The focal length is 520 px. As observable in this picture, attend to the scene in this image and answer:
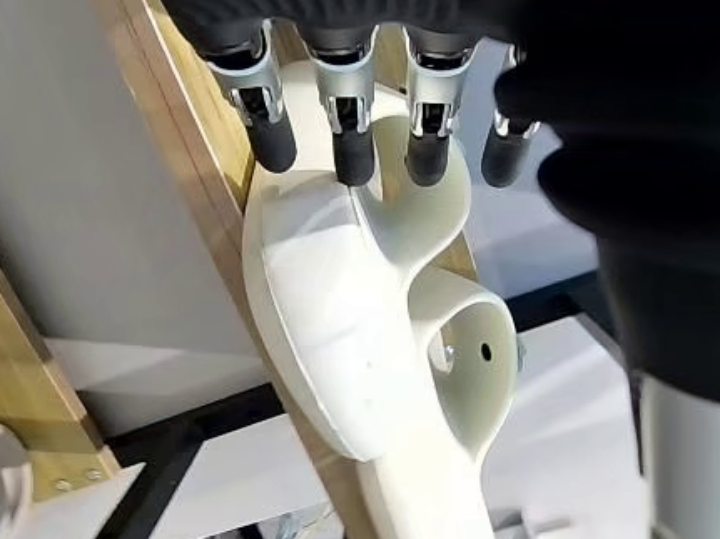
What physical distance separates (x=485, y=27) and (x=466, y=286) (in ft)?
0.762

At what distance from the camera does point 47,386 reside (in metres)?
0.460

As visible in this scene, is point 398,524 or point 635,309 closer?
point 635,309

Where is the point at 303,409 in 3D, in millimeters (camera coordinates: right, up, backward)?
(-20, -51, -188)

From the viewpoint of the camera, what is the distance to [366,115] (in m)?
0.147

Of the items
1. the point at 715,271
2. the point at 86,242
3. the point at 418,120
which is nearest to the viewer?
the point at 715,271

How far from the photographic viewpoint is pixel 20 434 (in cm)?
46.4

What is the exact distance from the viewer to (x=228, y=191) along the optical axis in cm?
17.2

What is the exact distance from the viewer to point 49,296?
1.551 ft

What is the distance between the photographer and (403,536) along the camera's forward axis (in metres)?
0.200

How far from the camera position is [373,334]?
0.189 meters

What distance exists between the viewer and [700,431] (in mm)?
65

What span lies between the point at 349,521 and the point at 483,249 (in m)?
0.272

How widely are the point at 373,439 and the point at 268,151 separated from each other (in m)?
0.110

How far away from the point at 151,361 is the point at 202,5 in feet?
1.514

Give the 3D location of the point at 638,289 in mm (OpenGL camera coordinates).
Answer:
(34, -3, -63)

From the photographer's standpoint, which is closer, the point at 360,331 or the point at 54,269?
the point at 360,331

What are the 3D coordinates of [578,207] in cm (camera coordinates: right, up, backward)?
(2.7, 0.8, -6.5)

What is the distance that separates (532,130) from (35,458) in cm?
51.6

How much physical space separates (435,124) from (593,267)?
0.336 m

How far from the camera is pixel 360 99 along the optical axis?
14.2 centimetres

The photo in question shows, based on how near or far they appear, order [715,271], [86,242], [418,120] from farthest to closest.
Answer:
[86,242]
[418,120]
[715,271]
